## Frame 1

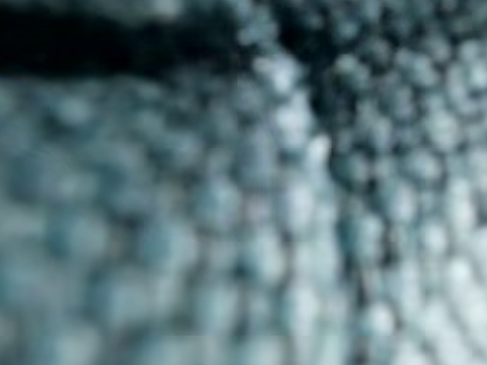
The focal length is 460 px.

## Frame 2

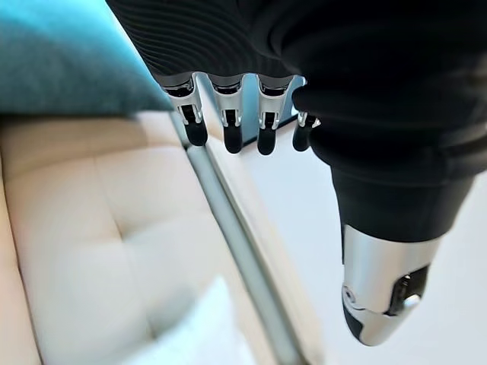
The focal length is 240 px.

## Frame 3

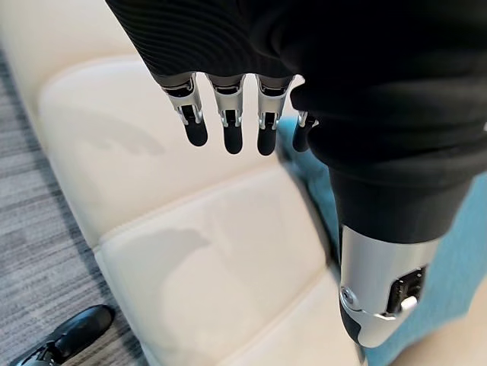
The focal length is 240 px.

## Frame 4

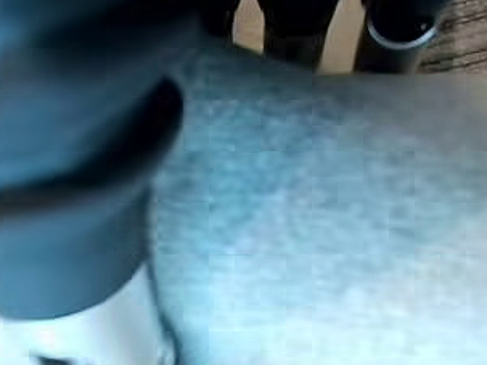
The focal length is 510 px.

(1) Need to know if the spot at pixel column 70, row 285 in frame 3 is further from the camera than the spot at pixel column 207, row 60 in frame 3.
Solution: yes
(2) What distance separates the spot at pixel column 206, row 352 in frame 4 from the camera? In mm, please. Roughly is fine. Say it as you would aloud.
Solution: eighty-seven millimetres
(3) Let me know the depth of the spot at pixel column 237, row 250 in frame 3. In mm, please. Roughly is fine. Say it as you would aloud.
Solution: two hundred ninety-four millimetres
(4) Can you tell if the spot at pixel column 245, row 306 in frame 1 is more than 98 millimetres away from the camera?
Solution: no
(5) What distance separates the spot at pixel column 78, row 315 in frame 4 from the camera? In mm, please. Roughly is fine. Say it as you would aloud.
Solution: sixty-seven millimetres
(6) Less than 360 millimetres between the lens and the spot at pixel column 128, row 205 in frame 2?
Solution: no
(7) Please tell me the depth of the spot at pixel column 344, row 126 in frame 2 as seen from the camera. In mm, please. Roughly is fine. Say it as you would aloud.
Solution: fifty-four millimetres
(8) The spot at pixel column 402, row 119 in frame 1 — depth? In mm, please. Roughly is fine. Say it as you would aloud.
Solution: sixty-eight millimetres
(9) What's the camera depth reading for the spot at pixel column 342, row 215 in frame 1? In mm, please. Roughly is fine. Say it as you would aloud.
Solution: sixty-eight millimetres
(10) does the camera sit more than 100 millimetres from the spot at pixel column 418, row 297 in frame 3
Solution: no
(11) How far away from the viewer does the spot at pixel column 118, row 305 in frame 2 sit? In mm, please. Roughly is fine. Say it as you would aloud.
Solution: four hundred twelve millimetres
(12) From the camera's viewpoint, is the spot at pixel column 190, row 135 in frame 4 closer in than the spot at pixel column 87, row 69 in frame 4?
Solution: no
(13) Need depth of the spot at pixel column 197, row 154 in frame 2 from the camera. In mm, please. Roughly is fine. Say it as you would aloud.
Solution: six hundred fifty-six millimetres
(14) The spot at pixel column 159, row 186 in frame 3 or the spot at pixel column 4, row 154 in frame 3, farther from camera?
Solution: the spot at pixel column 4, row 154 in frame 3
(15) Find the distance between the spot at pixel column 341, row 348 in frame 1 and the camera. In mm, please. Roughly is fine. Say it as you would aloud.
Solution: sixty-three millimetres
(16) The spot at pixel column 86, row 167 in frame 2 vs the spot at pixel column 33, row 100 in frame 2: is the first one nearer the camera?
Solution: no
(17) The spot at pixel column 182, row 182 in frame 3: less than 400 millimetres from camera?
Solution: yes
